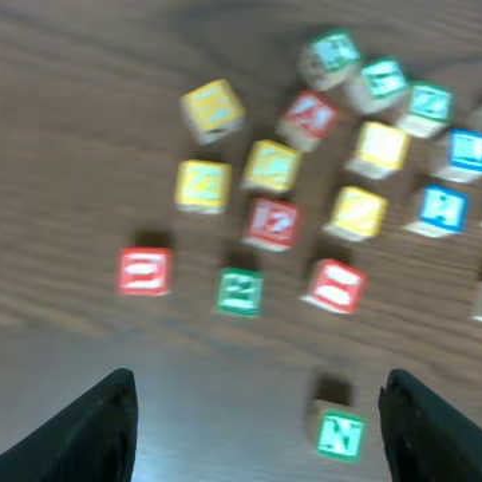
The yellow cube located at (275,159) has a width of 3.5 centimetres.
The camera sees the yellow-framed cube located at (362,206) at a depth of 31.3 centimetres.
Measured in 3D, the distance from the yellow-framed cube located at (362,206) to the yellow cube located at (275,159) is 7.1 centimetres.
